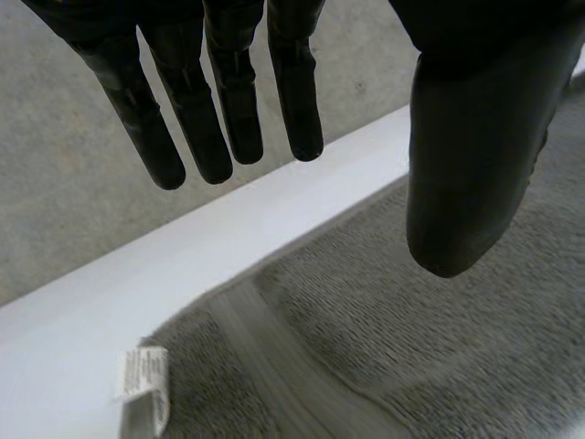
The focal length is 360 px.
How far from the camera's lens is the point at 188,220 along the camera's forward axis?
0.576 m

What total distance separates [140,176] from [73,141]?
10.1 cm

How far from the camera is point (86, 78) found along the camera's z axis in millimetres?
504

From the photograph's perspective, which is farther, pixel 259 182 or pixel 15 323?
pixel 259 182

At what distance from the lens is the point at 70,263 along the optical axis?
0.545m

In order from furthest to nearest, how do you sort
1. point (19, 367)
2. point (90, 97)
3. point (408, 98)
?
point (408, 98)
point (90, 97)
point (19, 367)

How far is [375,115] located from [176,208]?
1.422 feet

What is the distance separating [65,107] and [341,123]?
46.4cm

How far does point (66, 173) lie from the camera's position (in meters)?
0.518

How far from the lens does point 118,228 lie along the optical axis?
22.26 inches

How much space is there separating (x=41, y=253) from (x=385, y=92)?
2.216 feet

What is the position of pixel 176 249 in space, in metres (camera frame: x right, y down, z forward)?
(-0.161, 0.037, 0.497)

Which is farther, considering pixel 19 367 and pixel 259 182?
pixel 259 182

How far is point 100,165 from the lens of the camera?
1.755 feet

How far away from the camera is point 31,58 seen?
0.472 meters

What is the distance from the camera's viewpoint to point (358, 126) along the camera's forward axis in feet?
2.367

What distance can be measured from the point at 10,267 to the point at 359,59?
0.682m

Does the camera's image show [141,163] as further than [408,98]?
No

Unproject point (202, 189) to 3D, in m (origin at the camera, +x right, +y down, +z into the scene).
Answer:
(-0.155, -0.056, 0.612)

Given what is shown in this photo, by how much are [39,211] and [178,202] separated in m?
0.195

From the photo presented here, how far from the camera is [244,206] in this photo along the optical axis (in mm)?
546

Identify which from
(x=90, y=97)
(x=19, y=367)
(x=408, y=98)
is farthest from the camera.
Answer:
(x=408, y=98)

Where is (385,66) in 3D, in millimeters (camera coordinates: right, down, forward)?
(185, -316, 721)
